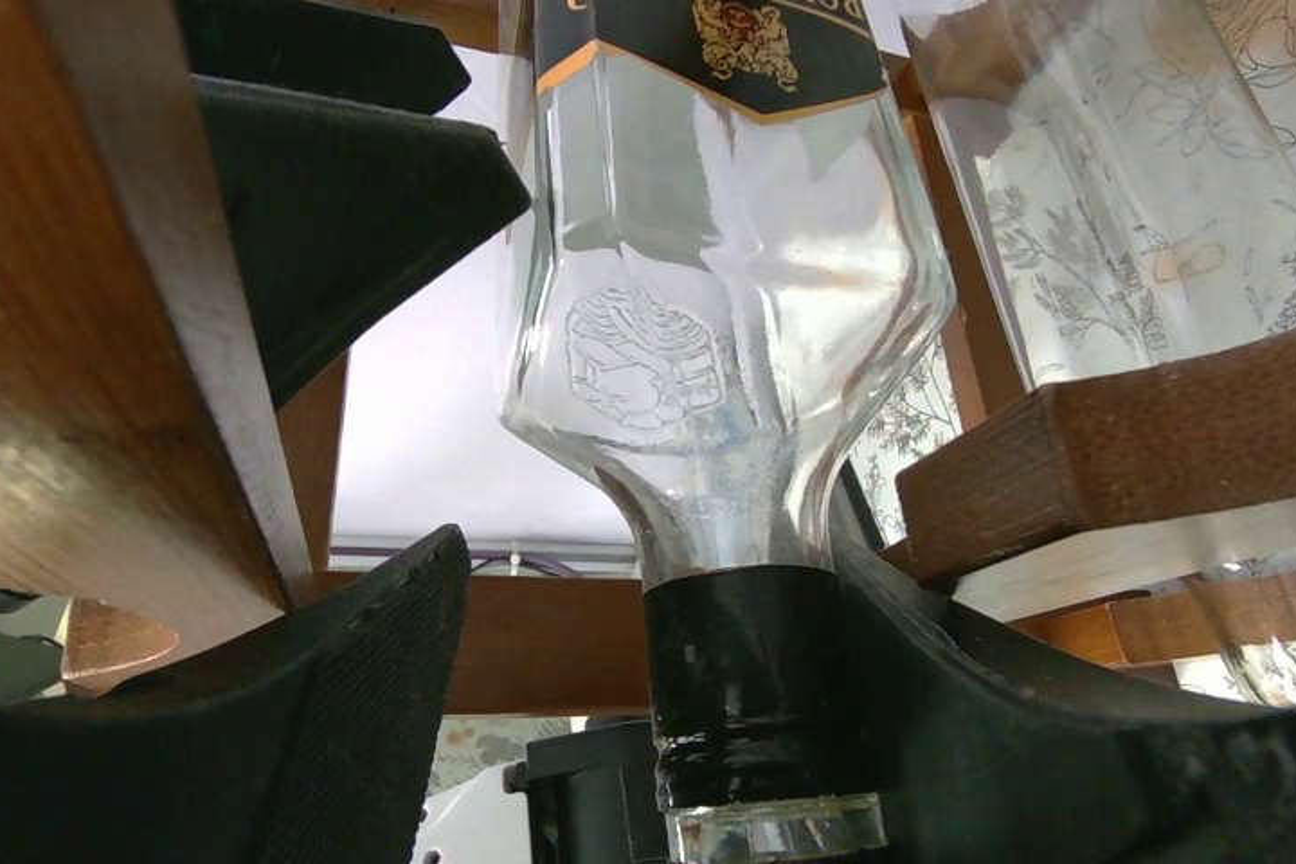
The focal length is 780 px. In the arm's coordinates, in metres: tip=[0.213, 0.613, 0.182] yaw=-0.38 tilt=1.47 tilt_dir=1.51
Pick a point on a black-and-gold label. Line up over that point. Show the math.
Black-and-gold label: at (780, 54)
Spot straight below the gripper: (1160, 572)
Gap right in the image ≈ 0.056 m, after correcting for the viewing angle (in raw pixels, the point is left of the landing spot)
Gap up in the image ≈ 0.068 m
Image right, in the arm's axes = (cos(yaw), sin(yaw)) = (cos(-0.38), sin(-0.38)) = (0.929, -0.371)
Image up, in the arm's axes = (-sin(yaw), cos(yaw)) = (0.371, 0.929)
Move = gap right × image right + gap up × image up = 0.056 × (0.929, -0.371) + 0.068 × (0.371, 0.929) = (0.077, 0.042) m
New position = tip + move = (0.213, 0.613) + (0.077, 0.042) = (0.290, 0.655) m
Distance to move = √(0.077² + 0.042²) = 0.088 m
Lined up already (within 0.02 m)? 0.088 ≥ 0.02, so no
